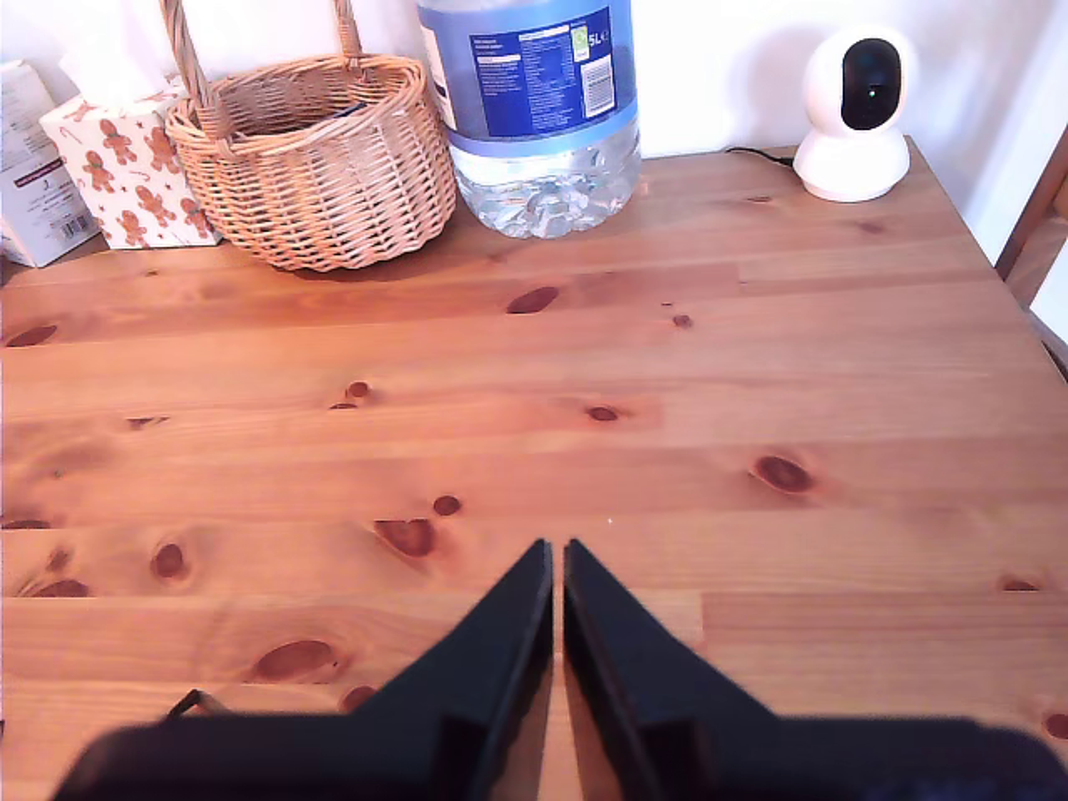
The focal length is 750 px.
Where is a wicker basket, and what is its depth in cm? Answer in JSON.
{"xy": [311, 159], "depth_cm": 54.6}
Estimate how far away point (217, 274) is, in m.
0.661
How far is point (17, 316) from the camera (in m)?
0.653
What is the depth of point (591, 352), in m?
0.500
